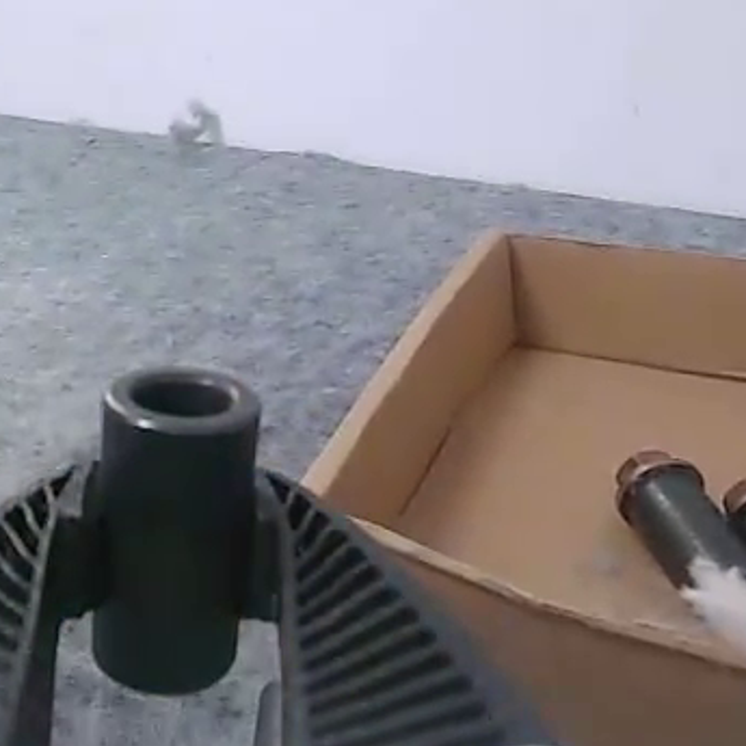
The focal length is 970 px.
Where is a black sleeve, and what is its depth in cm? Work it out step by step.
Position in the image: (174, 472)
Endpoints: (164, 695), (182, 369)
Apparent size = sqrt((182 - 164)^2 + (695 - 369)^2) = 326 px
Physical size: about 3.9 cm
Distance from the camera = focal length * physical size / apparent size = 970 * 3.9 / 326 = 11.6 cm
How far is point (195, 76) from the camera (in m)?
0.54
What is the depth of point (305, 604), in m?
0.10
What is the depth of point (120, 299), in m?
0.38
